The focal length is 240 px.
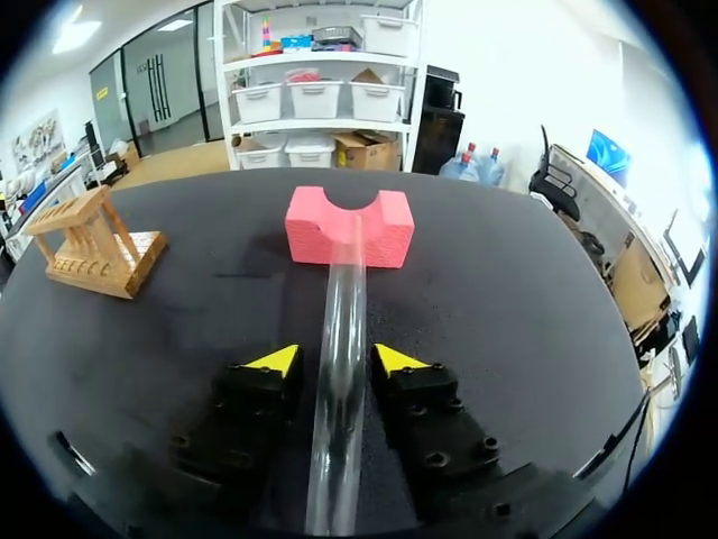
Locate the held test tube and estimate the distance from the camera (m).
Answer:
(342, 292), 0.122 m

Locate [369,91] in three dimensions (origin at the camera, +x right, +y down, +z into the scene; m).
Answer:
(0.134, -0.906, 1.023)

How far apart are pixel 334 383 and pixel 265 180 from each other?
0.784ft

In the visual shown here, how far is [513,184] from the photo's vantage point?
73.14 inches

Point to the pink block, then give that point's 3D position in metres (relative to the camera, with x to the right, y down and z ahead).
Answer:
(311, 234), at (-0.021, -0.017, 0.149)

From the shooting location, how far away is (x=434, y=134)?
1.34 metres

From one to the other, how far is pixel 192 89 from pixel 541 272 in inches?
153.48

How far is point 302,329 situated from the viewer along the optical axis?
0.433 feet

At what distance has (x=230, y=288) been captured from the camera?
0.15 m

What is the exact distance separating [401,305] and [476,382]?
0.07m

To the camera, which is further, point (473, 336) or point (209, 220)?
point (209, 220)

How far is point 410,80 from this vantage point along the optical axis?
1307 mm

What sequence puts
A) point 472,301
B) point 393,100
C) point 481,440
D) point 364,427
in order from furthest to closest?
point 393,100, point 472,301, point 364,427, point 481,440

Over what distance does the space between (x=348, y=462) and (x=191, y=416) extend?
8.4 cm

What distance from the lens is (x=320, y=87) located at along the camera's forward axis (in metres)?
1.00

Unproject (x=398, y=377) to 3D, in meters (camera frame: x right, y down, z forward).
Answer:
(0.020, 0.042, 0.077)

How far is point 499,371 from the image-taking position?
112 millimetres

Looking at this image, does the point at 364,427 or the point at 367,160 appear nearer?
the point at 364,427

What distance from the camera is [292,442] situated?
7.9 centimetres
